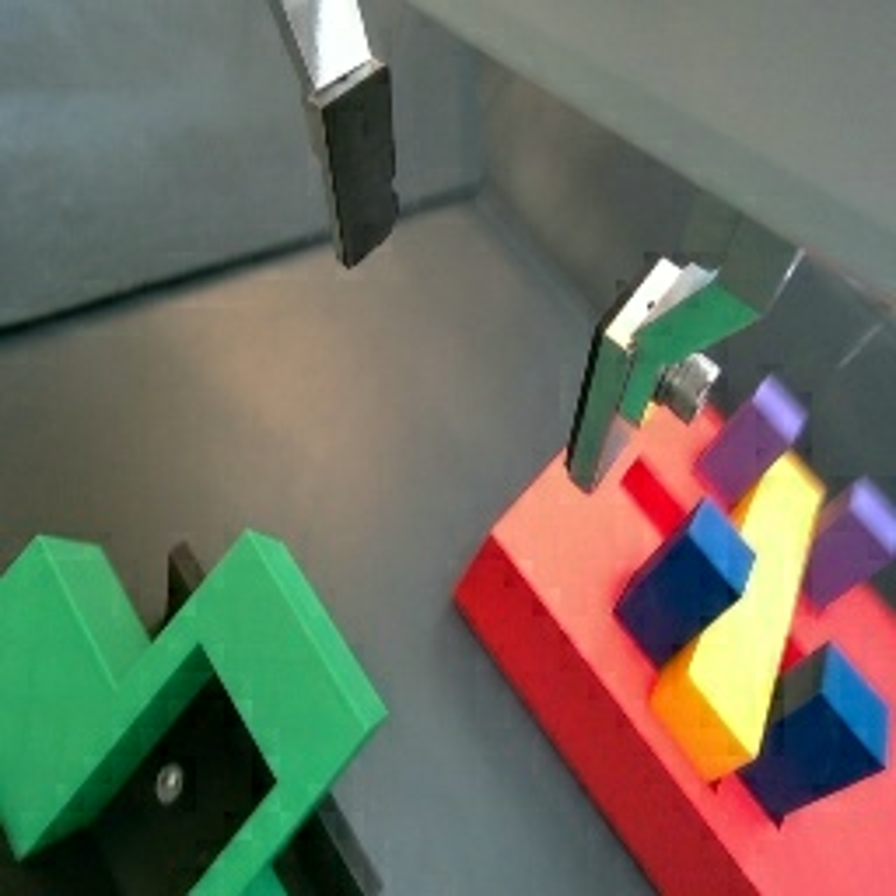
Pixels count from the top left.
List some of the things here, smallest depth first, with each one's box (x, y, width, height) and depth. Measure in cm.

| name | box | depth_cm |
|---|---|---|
| green zigzag block | [0, 532, 385, 364] | 17.1 |
| blue block | [742, 644, 147, 178] | 22.6 |
| yellow block | [651, 452, 171, 328] | 23.7 |
| blue block | [616, 500, 136, 165] | 24.1 |
| red block board | [455, 410, 441, 486] | 27.1 |
| purple block | [802, 480, 94, 129] | 31.9 |
| purple block | [696, 374, 112, 134] | 33.3 |

